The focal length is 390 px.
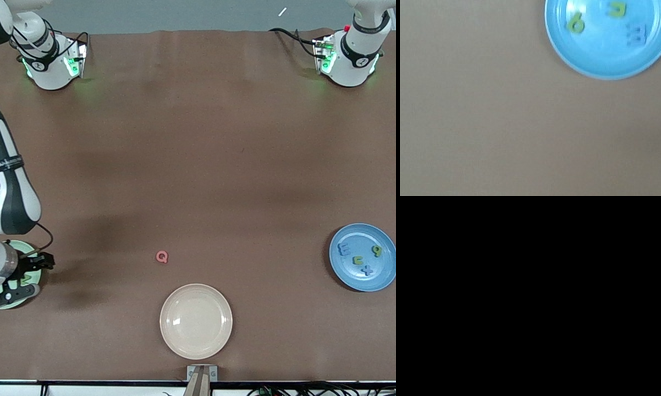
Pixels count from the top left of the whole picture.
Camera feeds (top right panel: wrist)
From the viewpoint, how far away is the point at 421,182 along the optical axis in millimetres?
701

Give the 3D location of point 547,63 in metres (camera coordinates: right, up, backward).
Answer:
(0.029, 0.056, -0.630)

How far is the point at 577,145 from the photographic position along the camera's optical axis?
64.3cm

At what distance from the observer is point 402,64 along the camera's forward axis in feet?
2.201

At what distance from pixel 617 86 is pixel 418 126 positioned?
343 millimetres

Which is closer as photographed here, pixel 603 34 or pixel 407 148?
pixel 603 34

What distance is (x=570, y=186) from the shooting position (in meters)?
0.657

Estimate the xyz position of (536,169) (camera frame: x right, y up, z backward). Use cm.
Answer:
(1.2, -12.0, -66.2)

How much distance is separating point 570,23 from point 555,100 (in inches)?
5.01

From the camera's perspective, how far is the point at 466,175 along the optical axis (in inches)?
26.97

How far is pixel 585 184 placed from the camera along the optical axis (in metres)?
0.652

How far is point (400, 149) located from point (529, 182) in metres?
0.230

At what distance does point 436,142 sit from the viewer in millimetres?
684

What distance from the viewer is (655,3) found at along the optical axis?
0.577m

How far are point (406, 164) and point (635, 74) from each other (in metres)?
0.420

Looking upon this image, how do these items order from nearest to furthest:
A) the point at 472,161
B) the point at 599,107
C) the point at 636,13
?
the point at 636,13 < the point at 599,107 < the point at 472,161

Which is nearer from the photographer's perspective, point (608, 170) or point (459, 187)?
point (608, 170)
